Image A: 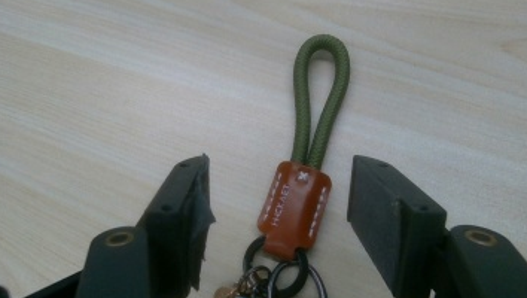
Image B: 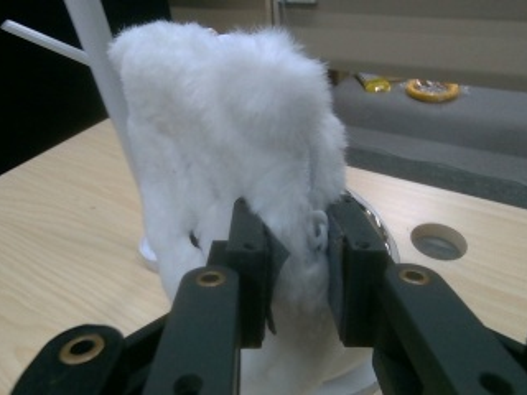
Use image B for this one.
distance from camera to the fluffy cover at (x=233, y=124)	9.0cm
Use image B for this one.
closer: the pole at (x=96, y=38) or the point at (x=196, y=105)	The point at (x=196, y=105)
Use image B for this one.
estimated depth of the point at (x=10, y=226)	40.5cm
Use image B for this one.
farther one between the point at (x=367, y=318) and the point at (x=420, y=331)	The point at (x=367, y=318)
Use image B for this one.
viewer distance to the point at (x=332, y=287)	8.7cm
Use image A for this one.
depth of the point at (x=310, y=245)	13.5cm
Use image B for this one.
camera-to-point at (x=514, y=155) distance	152.9cm
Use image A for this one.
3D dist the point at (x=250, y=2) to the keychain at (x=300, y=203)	11.6cm
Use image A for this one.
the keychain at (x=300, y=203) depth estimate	13.7cm
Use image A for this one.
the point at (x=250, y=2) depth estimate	18.2cm
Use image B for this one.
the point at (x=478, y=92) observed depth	202.4cm
